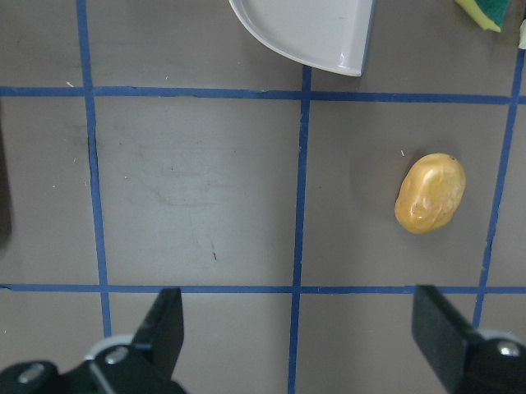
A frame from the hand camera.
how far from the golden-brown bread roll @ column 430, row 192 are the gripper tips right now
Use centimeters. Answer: 30
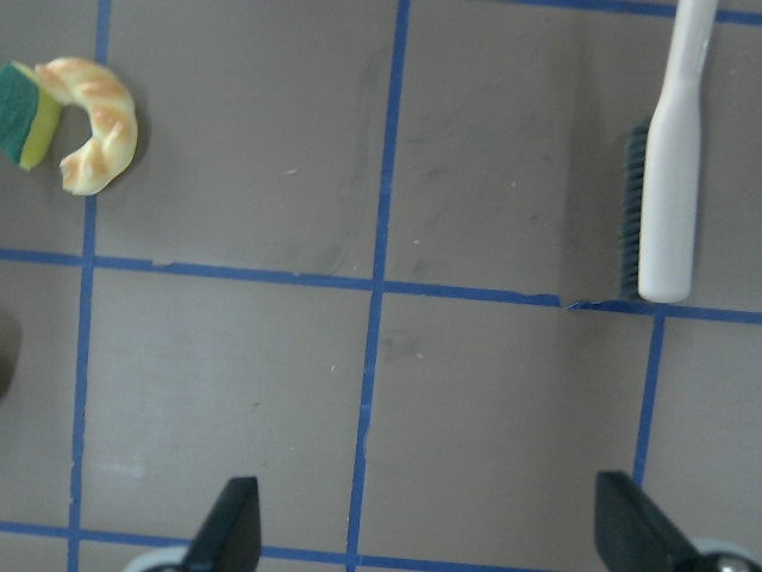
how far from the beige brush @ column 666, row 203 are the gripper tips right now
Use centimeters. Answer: 33
